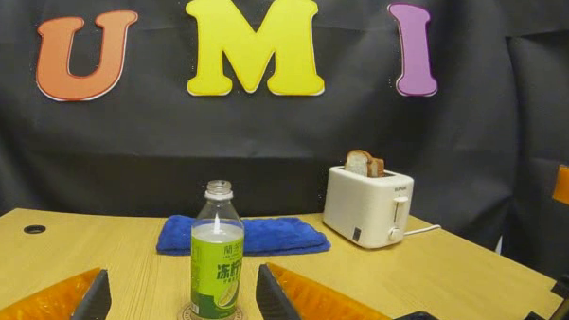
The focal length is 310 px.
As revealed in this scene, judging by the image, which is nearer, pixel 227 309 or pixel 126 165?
pixel 227 309

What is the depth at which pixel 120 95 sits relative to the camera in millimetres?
621

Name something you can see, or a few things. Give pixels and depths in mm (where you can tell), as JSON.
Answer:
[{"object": "wooden table", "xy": [2, 275], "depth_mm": 268}, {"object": "white toaster", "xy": [367, 206], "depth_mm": 577}, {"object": "water bottle", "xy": [218, 260]}, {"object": "folded blue towel", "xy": [285, 237], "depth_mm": 572}]

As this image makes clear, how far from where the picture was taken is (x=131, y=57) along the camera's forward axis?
62.7cm

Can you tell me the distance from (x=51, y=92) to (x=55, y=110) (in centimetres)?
5.9

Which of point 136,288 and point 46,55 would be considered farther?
point 46,55

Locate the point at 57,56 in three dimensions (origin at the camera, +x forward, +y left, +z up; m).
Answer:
(0.578, 0.567, 0.316)

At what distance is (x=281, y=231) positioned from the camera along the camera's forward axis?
1.950 feet

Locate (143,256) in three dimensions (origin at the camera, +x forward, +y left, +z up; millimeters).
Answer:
(453, 229, -192)

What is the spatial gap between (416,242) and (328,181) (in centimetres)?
27.3

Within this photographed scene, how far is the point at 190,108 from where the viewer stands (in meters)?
0.65

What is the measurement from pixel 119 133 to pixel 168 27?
32.6 centimetres

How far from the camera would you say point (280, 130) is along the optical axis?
700 mm

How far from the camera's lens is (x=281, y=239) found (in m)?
0.56

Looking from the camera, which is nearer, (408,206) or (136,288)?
(136,288)

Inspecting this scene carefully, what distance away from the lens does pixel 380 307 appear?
369mm

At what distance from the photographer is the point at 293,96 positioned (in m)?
0.70

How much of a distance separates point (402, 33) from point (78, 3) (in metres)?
0.93
